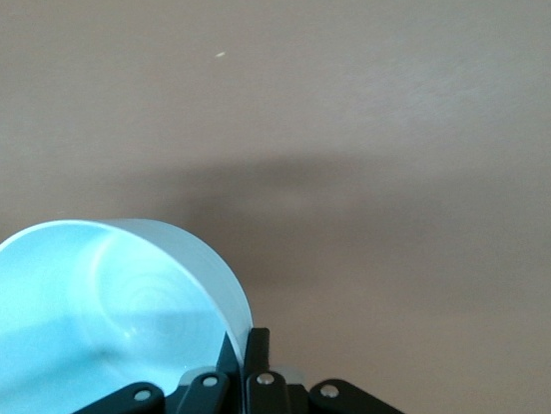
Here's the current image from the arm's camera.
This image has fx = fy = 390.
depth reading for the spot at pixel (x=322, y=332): 0.37 m
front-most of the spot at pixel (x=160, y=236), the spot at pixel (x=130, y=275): the spot at pixel (x=160, y=236)
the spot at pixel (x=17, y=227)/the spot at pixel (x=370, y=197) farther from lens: the spot at pixel (x=17, y=227)
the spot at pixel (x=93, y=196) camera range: 0.38 m
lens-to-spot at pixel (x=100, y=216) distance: 0.38 m
